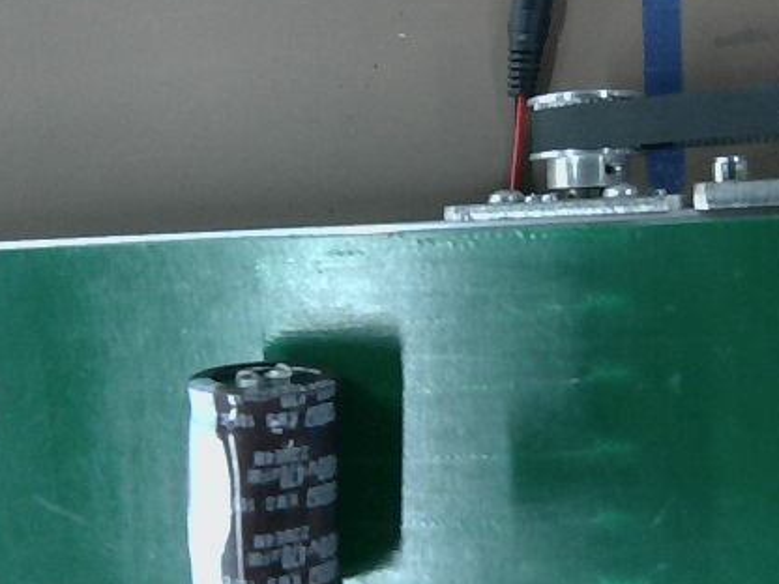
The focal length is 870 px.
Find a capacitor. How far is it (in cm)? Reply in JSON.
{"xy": [261, 416], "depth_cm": 17.6}
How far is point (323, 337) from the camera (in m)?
0.194
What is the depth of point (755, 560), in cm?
17.2
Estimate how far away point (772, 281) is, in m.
0.166
